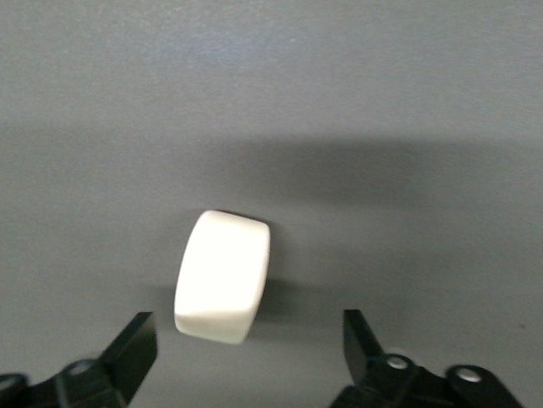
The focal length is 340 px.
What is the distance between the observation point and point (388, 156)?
6.15 inches

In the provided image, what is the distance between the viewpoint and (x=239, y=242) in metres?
0.15

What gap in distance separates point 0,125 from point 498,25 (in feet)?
0.74

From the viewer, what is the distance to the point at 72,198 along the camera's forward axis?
0.560 feet

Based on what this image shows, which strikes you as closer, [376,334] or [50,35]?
[50,35]

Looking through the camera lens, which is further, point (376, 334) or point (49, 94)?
point (376, 334)

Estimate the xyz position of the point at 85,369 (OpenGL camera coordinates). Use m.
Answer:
(-0.060, -0.053, -0.107)

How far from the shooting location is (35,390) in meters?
0.10

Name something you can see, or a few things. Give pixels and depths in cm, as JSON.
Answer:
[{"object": "off-white bun", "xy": [223, 277], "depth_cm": 14.7}]

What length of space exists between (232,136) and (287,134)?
0.03 meters

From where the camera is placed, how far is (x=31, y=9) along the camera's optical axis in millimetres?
144

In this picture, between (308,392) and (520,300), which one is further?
(308,392)

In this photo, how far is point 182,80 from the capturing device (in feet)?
0.49

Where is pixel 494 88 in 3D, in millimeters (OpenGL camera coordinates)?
(96, 50, -145)

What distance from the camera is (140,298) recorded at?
187 mm

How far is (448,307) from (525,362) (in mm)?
59

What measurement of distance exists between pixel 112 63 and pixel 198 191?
68mm

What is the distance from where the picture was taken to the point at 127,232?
17.5 centimetres
